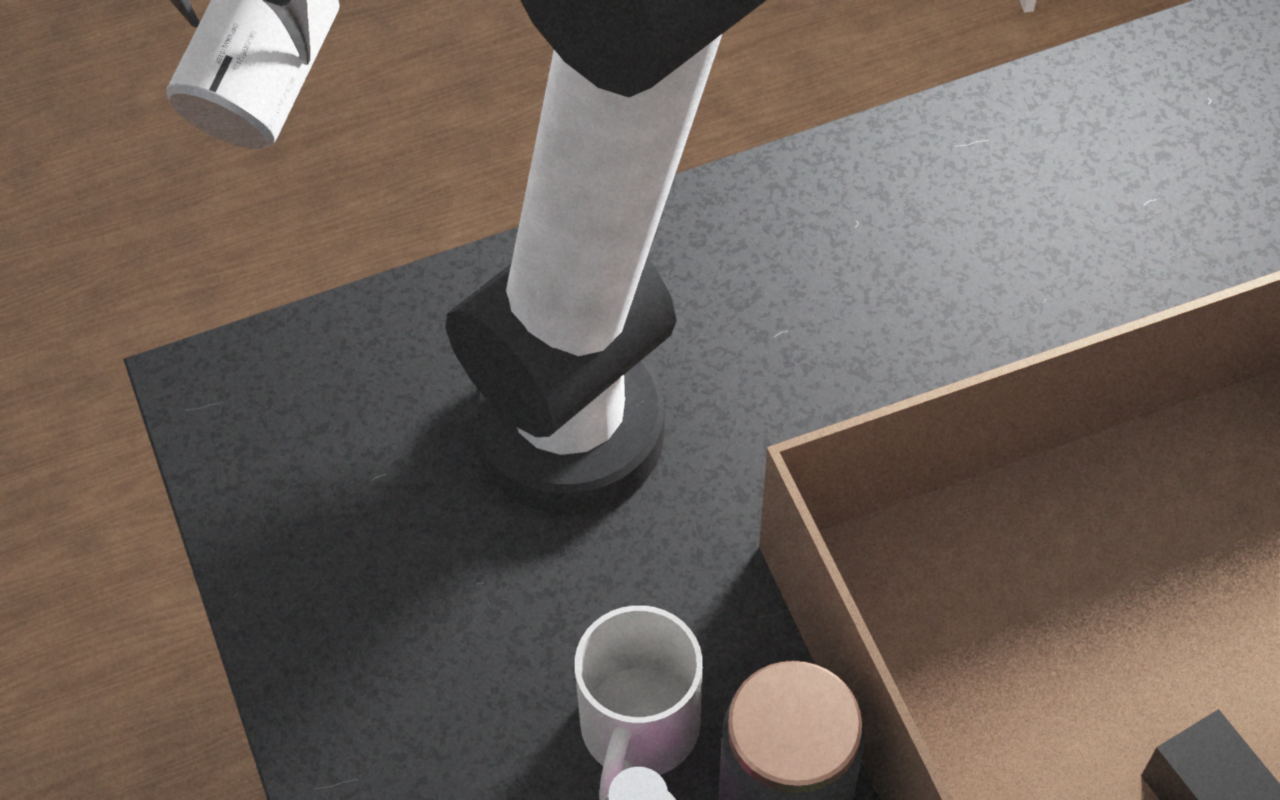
Query: What is the direct line distance between the jar at (791, 737) and the mug at (638, 682), in m? Leave out the unit.
Result: 0.159
Query: How much distance separates the camera from the mug at (638, 682), in m? Leave out the unit.
Result: 1.147
Query: Need the farther of the jar at (791, 737) and the point at (33, 378) from the camera.
Result: point at (33, 378)
Query: depth of the point at (559, 363)
[m] Leave out the unit.
Result: 1.090
Query: Which has the larger distance to the camera, the point at (1069, 93) or the point at (1251, 590)?
Result: point at (1069, 93)
Query: between the point at (602, 343) and the point at (183, 26) which is further from camera
Result: point at (183, 26)
Query: In this picture, how far from the camera is the point at (1067, 661), in m? Leave out the unit.
Result: 1.152
